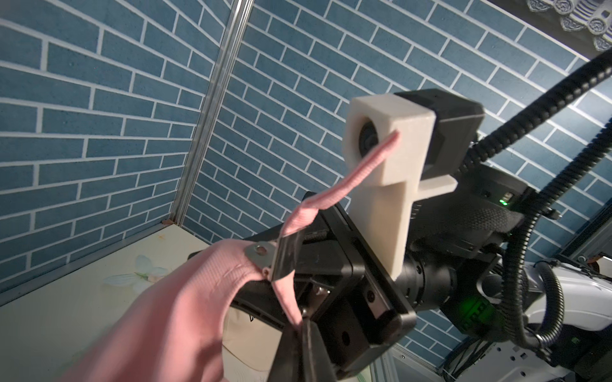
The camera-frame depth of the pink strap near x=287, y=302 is 8.9 centimetres.
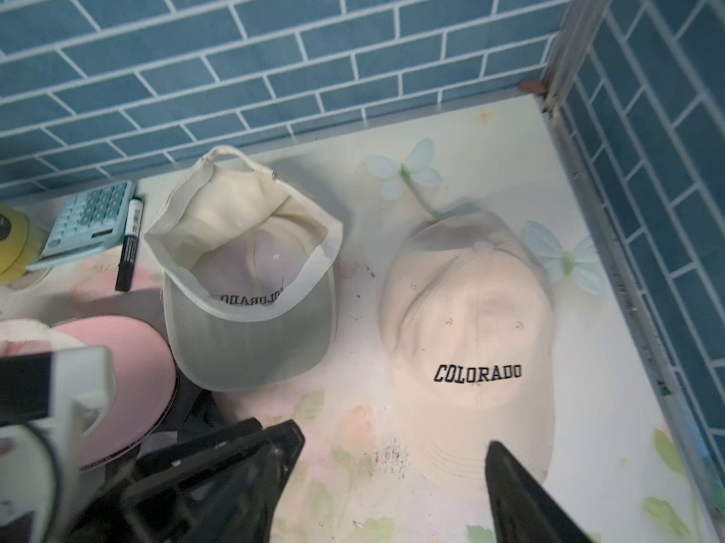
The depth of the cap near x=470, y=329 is 29.2 centimetres.
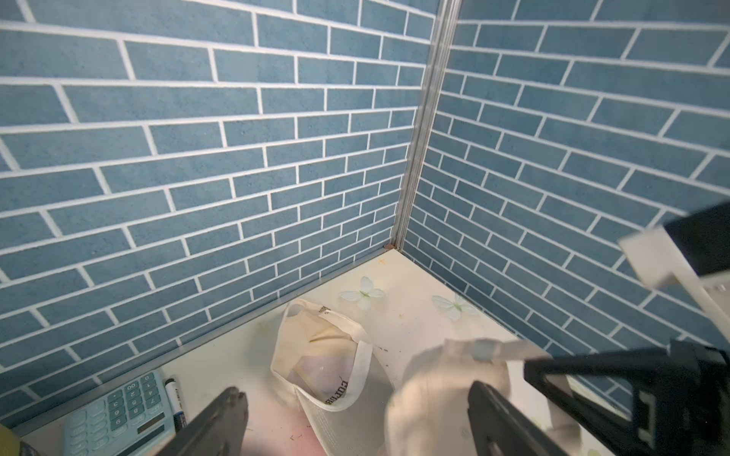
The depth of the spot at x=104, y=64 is 28.1 centimetres.
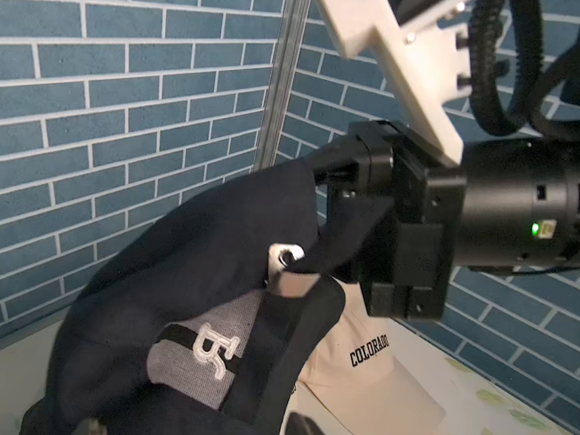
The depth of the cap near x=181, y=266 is 16.1 centimetres.
